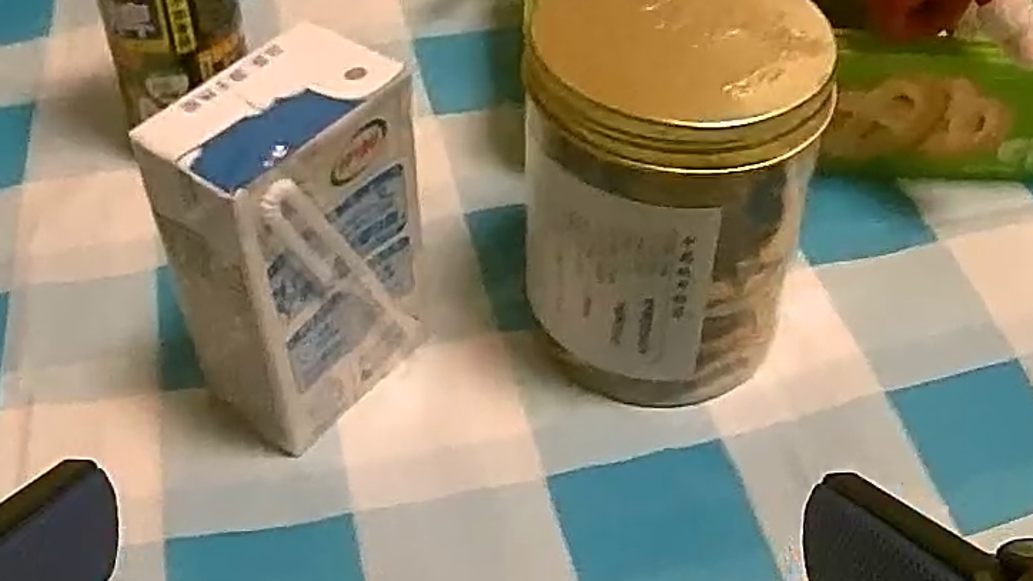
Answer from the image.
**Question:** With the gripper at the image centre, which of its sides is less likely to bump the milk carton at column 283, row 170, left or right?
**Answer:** right

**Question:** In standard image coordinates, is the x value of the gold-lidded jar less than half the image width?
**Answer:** no

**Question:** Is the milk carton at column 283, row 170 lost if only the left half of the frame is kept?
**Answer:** no

